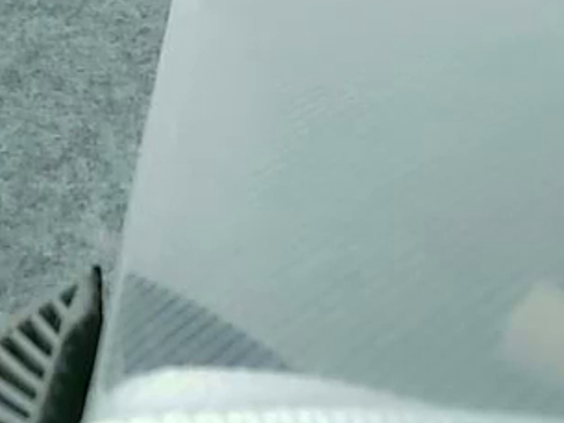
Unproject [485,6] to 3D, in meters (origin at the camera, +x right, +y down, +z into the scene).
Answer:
(0.048, -0.049, 0.204)

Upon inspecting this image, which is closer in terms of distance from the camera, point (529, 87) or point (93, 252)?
point (529, 87)

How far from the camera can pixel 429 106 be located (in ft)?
0.63

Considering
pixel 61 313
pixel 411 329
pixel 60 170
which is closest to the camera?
pixel 61 313

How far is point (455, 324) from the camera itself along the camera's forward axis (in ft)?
0.56

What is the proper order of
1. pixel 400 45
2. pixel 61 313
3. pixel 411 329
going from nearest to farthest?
pixel 61 313 < pixel 411 329 < pixel 400 45

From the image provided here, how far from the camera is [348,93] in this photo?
0.19 metres

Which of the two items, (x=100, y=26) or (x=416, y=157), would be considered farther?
(x=100, y=26)

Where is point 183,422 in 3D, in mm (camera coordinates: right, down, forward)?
(-9, 19, 77)

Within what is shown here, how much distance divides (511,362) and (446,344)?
0.040 feet

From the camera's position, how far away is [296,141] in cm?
18.7

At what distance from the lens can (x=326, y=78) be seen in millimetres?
195

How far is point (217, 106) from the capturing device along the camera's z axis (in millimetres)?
192

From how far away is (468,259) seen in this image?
0.577 feet

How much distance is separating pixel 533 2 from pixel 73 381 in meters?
0.16

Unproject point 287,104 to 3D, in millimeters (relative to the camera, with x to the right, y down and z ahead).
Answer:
(1, -25, 191)

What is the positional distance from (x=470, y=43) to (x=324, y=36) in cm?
3.4

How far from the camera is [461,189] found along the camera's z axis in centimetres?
18.3

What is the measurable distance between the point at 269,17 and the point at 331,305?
0.246 ft

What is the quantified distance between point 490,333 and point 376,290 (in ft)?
0.07

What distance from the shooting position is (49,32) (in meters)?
0.27

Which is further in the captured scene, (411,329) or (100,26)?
(100,26)
